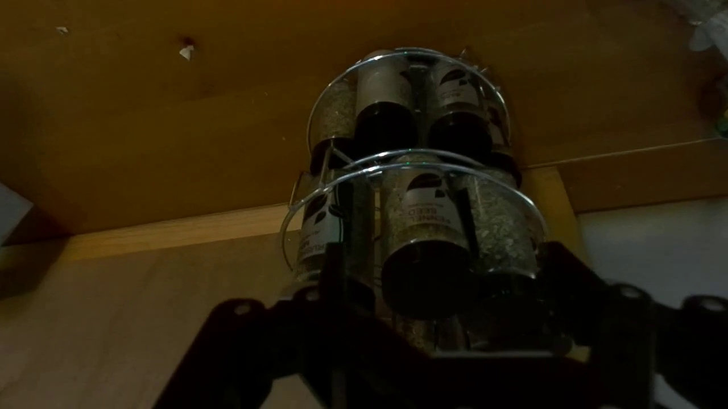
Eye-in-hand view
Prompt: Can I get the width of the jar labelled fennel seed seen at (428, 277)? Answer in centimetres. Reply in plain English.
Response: The jar labelled fennel seed seen at (428, 277) measures 3.8 centimetres across.

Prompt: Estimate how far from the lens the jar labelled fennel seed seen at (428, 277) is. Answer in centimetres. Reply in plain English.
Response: From the lens, the jar labelled fennel seed seen at (428, 277) is about 18.1 centimetres away.

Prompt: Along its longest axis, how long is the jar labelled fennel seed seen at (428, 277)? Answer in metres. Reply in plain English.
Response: In the real world, the longest dimension of the jar labelled fennel seed seen at (428, 277) is about 0.075 metres.

